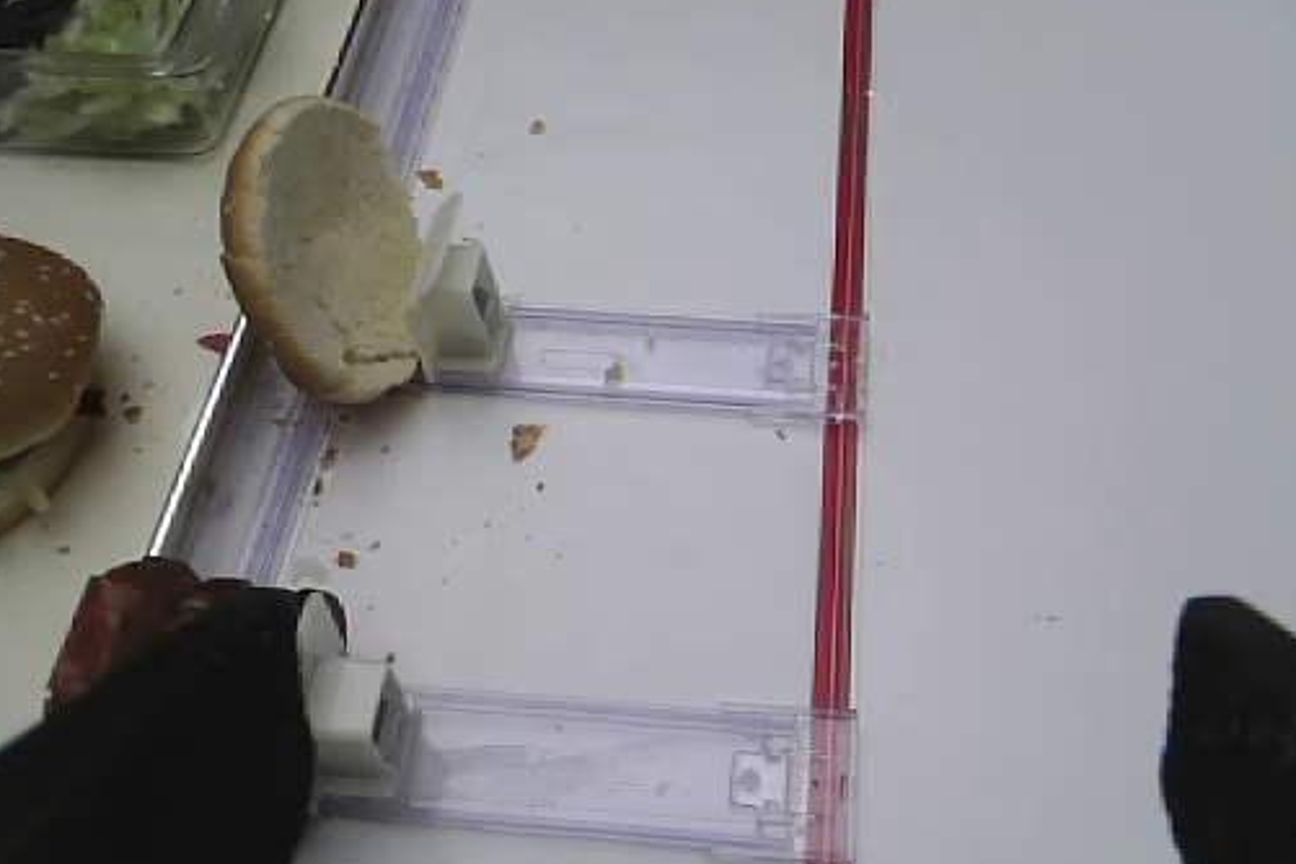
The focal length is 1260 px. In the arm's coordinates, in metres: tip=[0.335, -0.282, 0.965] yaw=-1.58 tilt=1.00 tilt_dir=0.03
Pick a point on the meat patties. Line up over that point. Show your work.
Meat patties: at (128, 619)
Where the gripper would land: below the picture
Offset right in the picture ≈ -0.143 m
Offset up in the picture ≈ 0.074 m
Picture right, in the arm's axes = (cos(yaw), sin(yaw)) = (cos(-1.58), sin(-1.58)) = (-0.009, -1.000)
Picture up, in the arm's axes = (-sin(yaw), cos(yaw)) = (1.000, -0.009)
Move = offset right × picture right + offset up × picture up = -0.143 × (-0.009, -1.000) + 0.074 × (1.000, -0.009) = (0.075, 0.142) m
Target = tip + move = (0.335, -0.282) + (0.075, 0.142) = (0.410, -0.140) m
Distance to move = √(0.075² + 0.142²) = 0.161 m
Lined up before the move (within 0.02 m)? 0.161 ≥ 0.02, so no
